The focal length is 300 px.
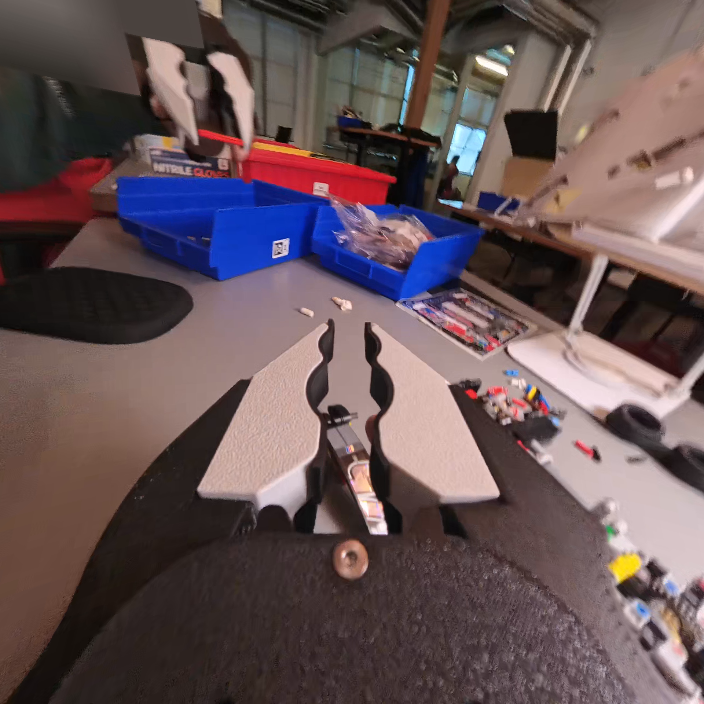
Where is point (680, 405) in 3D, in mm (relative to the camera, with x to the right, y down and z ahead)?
(424, 69, 381)

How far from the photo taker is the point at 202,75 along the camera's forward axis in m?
0.27

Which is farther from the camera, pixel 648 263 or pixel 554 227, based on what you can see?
pixel 554 227

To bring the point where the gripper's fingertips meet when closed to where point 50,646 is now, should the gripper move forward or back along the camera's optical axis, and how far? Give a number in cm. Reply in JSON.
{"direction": "back", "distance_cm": 10.9}

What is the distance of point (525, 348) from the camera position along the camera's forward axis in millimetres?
427

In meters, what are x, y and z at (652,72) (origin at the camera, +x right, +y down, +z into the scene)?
(0.375, -0.349, 0.368)

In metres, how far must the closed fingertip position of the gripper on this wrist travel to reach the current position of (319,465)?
0.09

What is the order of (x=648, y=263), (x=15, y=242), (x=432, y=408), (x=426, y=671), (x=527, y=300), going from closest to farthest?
(x=426, y=671) → (x=432, y=408) → (x=648, y=263) → (x=15, y=242) → (x=527, y=300)

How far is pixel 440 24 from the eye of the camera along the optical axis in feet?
11.32

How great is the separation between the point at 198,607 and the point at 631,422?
0.39 metres

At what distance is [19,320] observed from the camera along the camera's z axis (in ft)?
0.91

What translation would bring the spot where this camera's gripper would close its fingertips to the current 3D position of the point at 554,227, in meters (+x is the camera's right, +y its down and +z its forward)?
(0.282, -0.159, 0.258)

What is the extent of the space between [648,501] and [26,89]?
0.65 meters

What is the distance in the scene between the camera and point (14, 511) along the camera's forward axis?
16.5 cm

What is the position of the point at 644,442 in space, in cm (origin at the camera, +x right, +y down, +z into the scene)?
(29.1, 9.0, 29.4)

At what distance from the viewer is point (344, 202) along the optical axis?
54.8 centimetres

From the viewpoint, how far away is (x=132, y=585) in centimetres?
4.9

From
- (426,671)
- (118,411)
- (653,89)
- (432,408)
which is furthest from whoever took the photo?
(653,89)

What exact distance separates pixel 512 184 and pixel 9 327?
237.0cm

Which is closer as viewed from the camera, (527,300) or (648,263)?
(648,263)

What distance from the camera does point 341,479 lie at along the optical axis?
0.707 ft

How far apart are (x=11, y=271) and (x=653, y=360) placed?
256.9cm

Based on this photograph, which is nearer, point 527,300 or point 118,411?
point 118,411

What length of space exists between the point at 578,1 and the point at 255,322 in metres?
6.19

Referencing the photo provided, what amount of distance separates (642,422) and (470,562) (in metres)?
0.39

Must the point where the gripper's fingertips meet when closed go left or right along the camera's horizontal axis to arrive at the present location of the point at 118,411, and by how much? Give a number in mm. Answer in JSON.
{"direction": "left", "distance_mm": 182}

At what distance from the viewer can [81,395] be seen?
0.24 m
